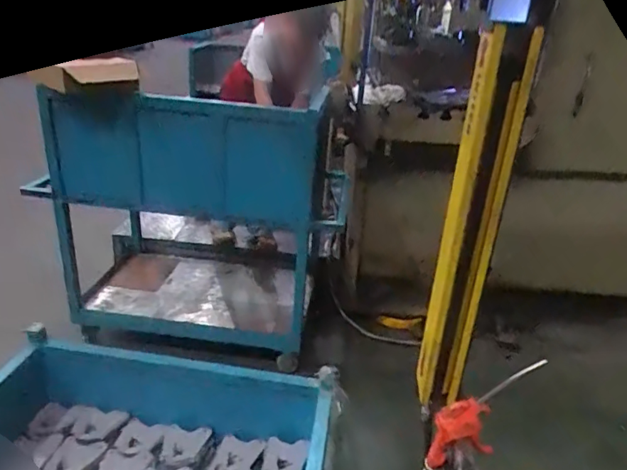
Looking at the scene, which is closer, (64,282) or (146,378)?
(146,378)

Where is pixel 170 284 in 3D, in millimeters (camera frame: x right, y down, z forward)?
(-752, 259, 2641)

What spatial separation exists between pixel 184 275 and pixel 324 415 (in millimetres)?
1378

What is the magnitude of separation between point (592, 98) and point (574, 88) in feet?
0.391

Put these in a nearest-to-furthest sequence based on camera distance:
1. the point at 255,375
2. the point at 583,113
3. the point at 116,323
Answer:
1. the point at 255,375
2. the point at 116,323
3. the point at 583,113

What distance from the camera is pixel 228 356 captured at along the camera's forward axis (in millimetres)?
2168

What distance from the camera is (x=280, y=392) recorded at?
1560 millimetres

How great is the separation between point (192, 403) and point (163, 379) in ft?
0.399

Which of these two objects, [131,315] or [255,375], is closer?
[255,375]

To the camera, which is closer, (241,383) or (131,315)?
(241,383)

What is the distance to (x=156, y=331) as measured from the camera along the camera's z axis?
2.218 m

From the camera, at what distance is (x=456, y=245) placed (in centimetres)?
61.0

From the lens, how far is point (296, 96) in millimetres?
2572

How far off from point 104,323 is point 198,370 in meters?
0.929

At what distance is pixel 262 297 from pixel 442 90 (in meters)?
1.331

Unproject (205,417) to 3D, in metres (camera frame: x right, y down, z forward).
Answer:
(-0.346, 0.588, 1.616)

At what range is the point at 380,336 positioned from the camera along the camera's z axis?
8.121ft

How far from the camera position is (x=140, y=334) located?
7.290 ft

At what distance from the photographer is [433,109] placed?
245.8 centimetres

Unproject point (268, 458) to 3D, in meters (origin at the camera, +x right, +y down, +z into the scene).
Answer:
(-0.137, 0.676, 1.521)

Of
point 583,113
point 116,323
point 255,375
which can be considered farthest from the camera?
point 583,113

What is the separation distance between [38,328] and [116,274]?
1.140 metres

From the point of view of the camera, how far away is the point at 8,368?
1.687 meters
